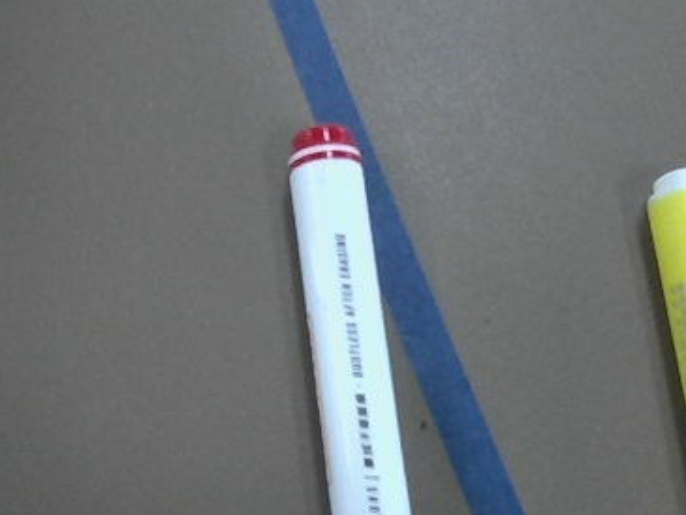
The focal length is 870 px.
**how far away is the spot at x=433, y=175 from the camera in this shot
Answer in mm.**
197 millimeters

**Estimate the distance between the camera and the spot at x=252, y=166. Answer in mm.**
196 millimeters

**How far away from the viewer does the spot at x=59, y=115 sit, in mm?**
198 millimeters

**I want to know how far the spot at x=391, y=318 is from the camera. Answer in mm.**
187 millimeters

